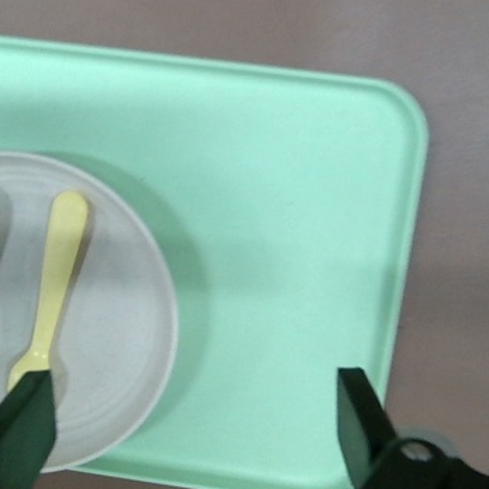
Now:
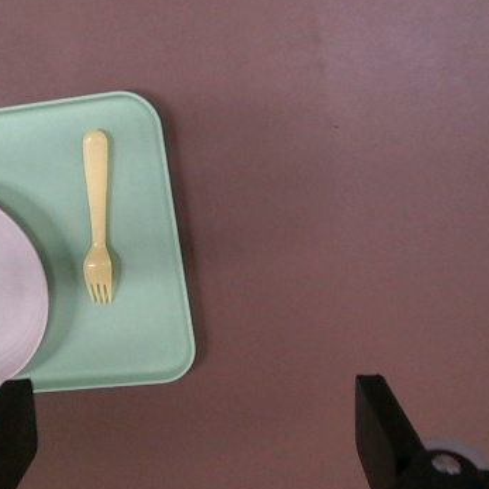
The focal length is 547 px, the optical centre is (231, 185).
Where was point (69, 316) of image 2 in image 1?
[181, 390]
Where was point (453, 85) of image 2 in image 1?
out of view
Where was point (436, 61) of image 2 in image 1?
out of view
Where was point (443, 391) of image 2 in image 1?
out of view
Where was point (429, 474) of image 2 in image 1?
on the gripper
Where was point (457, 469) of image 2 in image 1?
on the gripper
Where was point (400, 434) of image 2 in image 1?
on the gripper
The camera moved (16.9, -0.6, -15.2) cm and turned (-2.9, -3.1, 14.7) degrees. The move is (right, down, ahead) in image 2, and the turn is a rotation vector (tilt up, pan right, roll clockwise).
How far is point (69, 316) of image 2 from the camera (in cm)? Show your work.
Same point in image 1: (181, 390)
Lens distortion: small
With the camera's turn undone = (181, 390) rotated by (2.9, 3.1, -14.7) degrees = (260, 361)
Disparity in x = 260 − 69 = 191 px
Pixels from centre = 260 − 231 = 29 px
Depth = (focal length × move right − pixels from centre × move ahead) / disparity = (547 × 16.9 − 29 × (-15.2)) / 191 = (9244.3 − (-440.8)) / 191 = 9685.1 / 191 = 50.7 cm
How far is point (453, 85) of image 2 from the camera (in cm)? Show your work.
Same point in image 1: out of view, so can't triangulate
Estimated depth ≈ 44.1 cm
